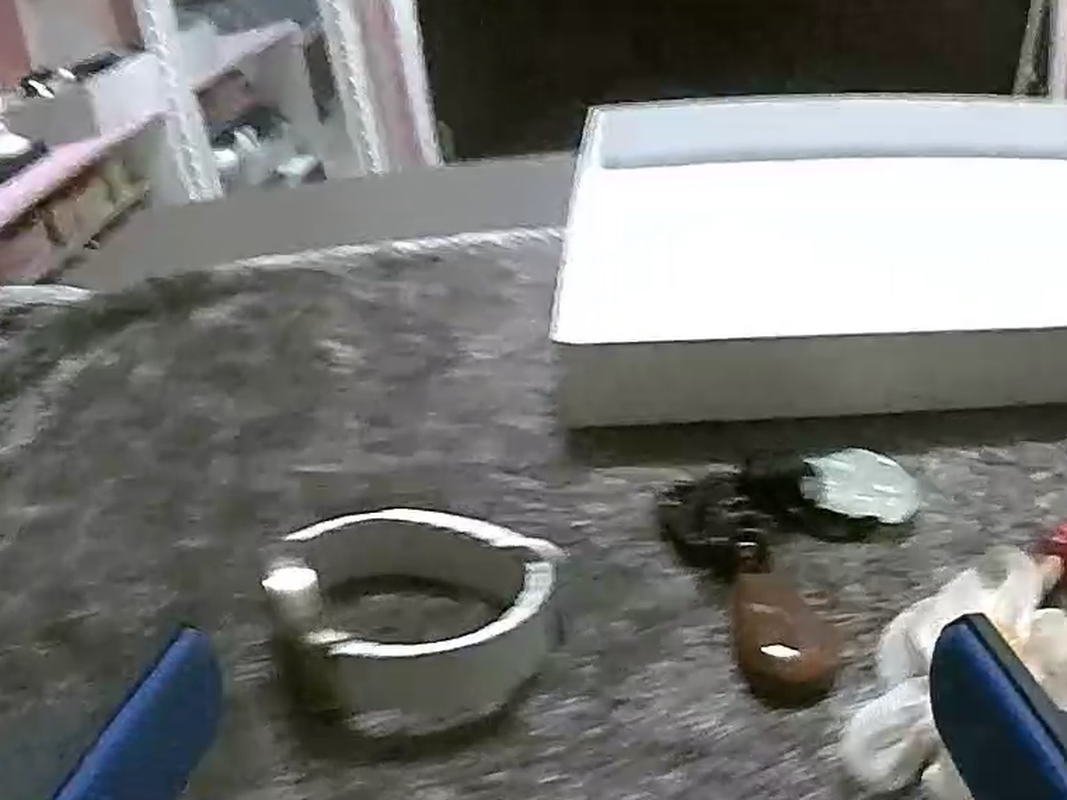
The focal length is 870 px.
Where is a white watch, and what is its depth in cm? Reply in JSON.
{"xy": [403, 691], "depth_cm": 19.3}
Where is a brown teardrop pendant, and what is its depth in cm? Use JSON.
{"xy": [784, 640], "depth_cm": 20.1}
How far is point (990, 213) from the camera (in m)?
0.393
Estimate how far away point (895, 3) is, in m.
1.682
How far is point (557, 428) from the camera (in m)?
0.295
